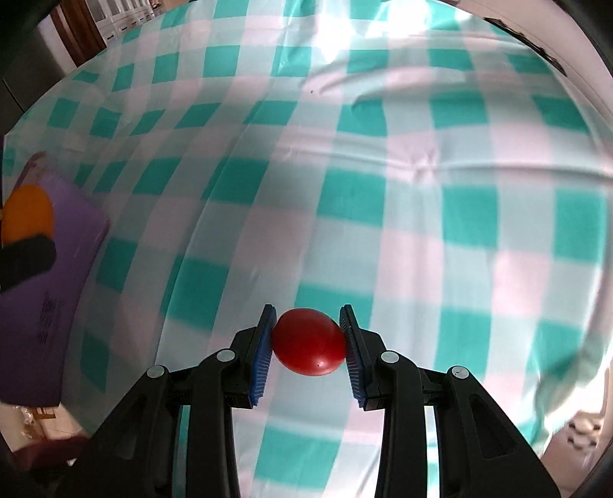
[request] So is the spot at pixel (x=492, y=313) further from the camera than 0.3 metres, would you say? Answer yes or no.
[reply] No.
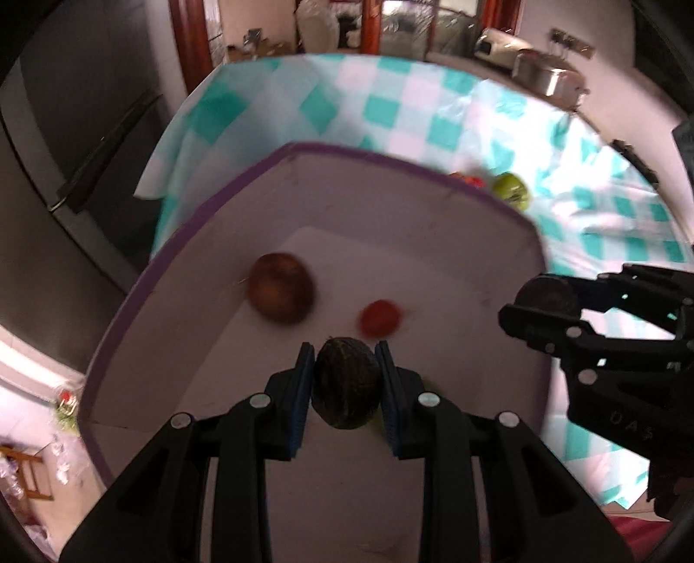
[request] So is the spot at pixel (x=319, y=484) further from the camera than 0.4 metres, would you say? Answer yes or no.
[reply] No.
